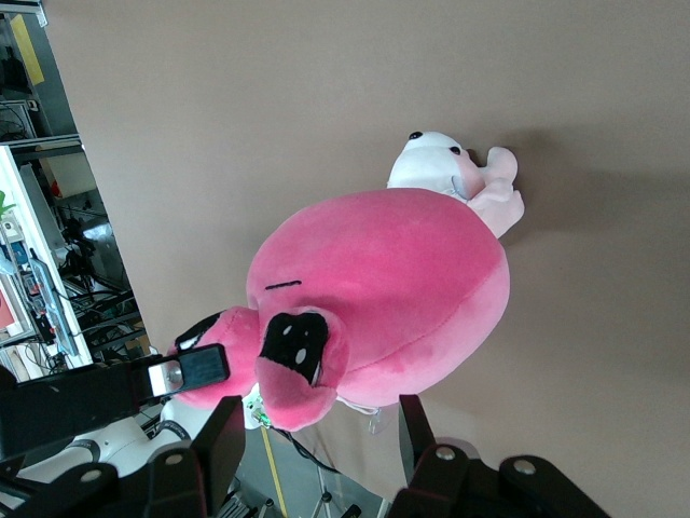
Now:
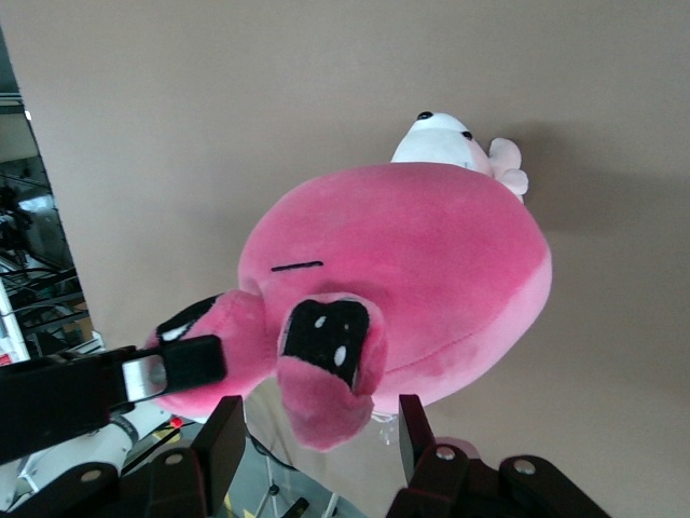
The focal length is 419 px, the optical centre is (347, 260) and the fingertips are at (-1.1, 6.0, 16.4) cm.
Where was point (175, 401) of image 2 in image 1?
[191, 397]
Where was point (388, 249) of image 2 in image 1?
[351, 268]
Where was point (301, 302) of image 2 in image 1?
[276, 315]
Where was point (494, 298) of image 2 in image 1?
[443, 305]
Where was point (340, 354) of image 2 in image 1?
[301, 355]
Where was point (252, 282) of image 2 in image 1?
[253, 298]
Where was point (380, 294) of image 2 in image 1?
[343, 305]
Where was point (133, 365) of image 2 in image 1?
[156, 368]
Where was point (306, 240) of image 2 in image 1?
[290, 263]
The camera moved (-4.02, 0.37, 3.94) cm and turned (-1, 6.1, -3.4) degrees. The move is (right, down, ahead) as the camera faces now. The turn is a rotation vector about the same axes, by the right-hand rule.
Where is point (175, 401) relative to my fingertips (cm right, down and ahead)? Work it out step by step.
Match in image 1: (191, 397)
Lens distortion: small
Without the rotation = (191, 397) rotated by (1, -6.1, 3.4) degrees = (131, 384)
Shift in x = 131 - 175 = -44 px
Pixels from centre = 131 - 347 = -216 px
Depth = (focal length · move right - pixels from centre · move ahead) / shift = (419 · (-4.02) - (-216) · 3.94) / (-44) = (-1684.38 - (-851.04)) / (-44) = -833.34 / (-44) = 18.9 cm
Right of the camera = (x - centre x) · depth / focal length = (175 - 347) · 18.9 / 419 = -7.8 cm
Down from the camera = (y - centre y) · depth / focal length = (401 - 260) · 18.9 / 419 = 6.4 cm
From the fingertips = (right, down, depth) - fingertips = (-7.8, 6.4, 18.9) - (-1.1, 6.0, 16.4) = (-6.7, 0.4, 2.5) cm
Between the fingers? no
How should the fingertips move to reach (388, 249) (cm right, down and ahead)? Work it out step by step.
Match in image 1: (351, 268)
Lens distortion: small
Without the rotation = (351, 268) rotated by (1, -6.1, 3.4) degrees = (306, 260)
Shift in x = 306 - 388 = -82 px
Pixels from centre = 306 - 347 = -41 px
Depth = (focal length · move right - pixels from centre · move ahead) / shift = (419 · (-4.02) - (-41) · 3.94) / (-82) = (-1684.38 - (-161.54)) / (-82) = -1522.84 / (-82) = 18.6 cm
Right of the camera = (x - centre x) · depth / focal length = (388 - 347) · 18.6 / 419 = 1.8 cm
Down from the camera = (y - centre y) · depth / focal length = (249 - 260) · 18.6 / 419 = -0.5 cm
From the fingertips = (right, down, depth) - fingertips = (1.8, -0.5, 18.6) - (-1.1, 6.0, 16.4) = (2.9, -6.5, 2.2) cm
Between the fingers? no
